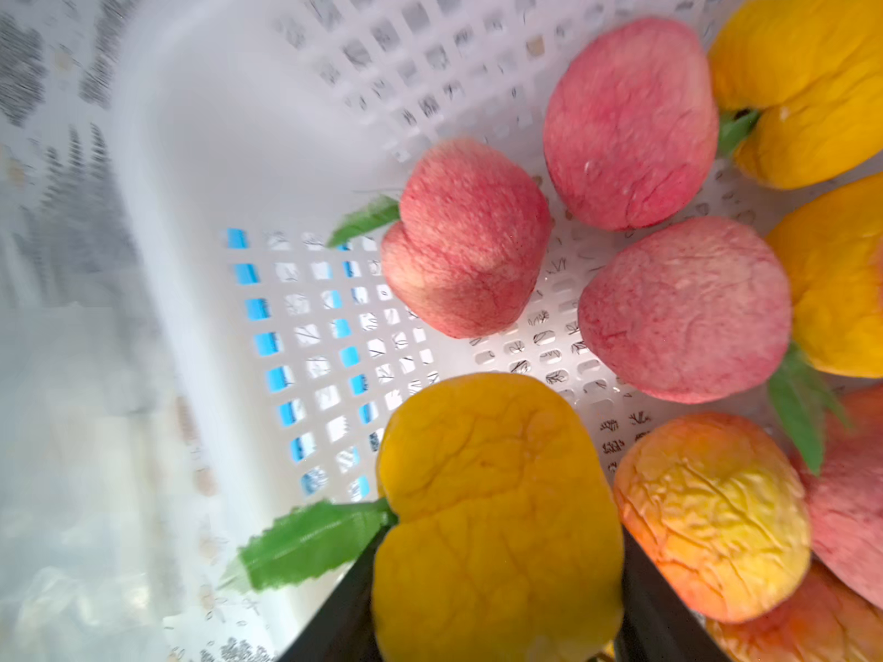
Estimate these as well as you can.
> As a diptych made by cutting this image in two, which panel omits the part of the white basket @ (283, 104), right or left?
right
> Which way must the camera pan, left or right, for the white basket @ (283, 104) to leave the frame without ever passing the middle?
right
